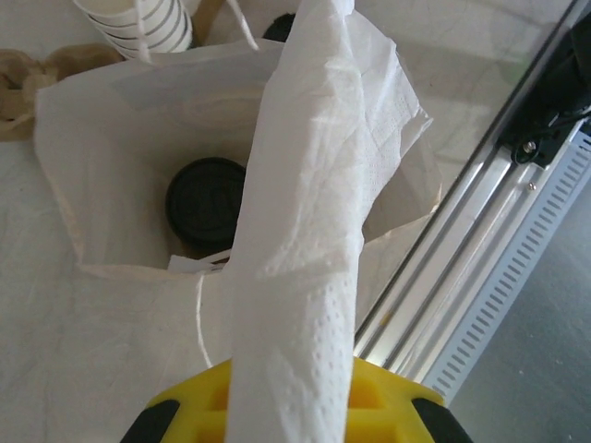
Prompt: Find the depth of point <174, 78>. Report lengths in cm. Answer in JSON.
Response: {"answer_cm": 23.6}

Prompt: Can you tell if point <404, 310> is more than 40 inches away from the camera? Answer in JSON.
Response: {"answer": false}

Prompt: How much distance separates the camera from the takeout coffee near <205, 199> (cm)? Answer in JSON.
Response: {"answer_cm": 32.5}

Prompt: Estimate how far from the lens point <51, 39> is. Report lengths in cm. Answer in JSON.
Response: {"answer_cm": 51.2}

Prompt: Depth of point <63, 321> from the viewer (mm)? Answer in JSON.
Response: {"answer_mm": 456}

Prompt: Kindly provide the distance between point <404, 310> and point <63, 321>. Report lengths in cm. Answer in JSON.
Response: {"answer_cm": 43.0}

